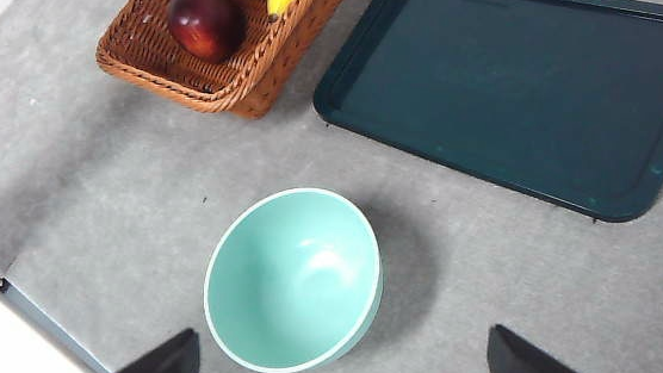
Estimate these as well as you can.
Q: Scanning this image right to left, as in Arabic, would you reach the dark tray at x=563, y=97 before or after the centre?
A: before
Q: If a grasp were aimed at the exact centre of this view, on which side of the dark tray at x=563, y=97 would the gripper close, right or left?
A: left
